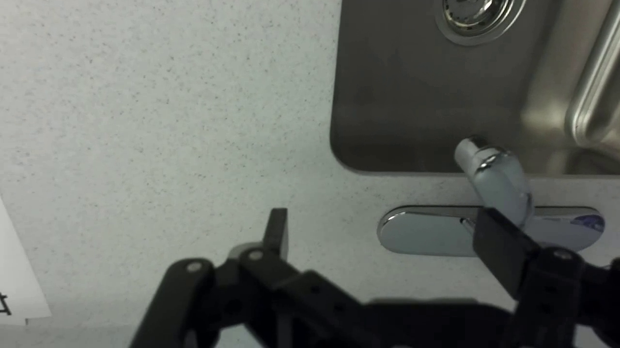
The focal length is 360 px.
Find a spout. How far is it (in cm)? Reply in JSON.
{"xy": [501, 186], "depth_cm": 18.9}
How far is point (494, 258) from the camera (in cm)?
14.4
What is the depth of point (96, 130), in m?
0.30
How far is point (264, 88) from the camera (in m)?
0.29
